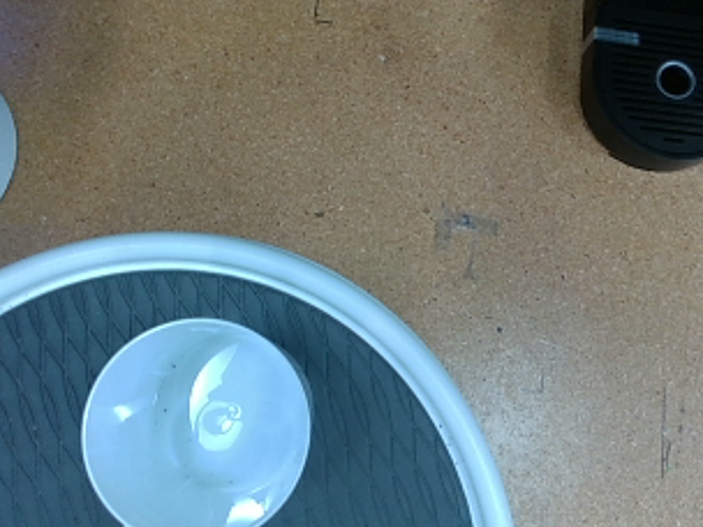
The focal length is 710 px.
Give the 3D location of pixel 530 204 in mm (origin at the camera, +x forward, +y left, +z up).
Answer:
(504, -128, 42)

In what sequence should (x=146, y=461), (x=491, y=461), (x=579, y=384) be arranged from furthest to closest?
(x=579, y=384), (x=491, y=461), (x=146, y=461)

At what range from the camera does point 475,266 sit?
49.6 cm

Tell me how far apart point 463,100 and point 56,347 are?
332 millimetres

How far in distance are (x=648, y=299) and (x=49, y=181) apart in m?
0.43

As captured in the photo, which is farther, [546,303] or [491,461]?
[546,303]

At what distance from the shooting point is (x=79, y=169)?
50.3cm

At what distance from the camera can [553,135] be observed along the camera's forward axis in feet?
1.68

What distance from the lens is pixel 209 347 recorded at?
297mm

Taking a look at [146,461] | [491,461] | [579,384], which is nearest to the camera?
[146,461]

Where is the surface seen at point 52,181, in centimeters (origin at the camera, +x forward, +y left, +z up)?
(50.1, 20.8, 5.7)

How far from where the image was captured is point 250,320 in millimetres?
313

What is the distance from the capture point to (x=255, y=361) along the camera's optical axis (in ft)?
0.97

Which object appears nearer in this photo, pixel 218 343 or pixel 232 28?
pixel 218 343

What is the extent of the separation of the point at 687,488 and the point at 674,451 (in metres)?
0.03

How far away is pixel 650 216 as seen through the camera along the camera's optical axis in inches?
19.86

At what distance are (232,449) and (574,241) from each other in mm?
307

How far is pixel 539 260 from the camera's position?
0.50 m

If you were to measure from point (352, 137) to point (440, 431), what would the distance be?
265 millimetres

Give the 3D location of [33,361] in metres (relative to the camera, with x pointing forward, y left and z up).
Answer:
(0.311, 0.137, -0.042)

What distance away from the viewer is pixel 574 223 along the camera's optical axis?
0.50 m

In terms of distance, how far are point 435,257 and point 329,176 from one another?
0.10 m
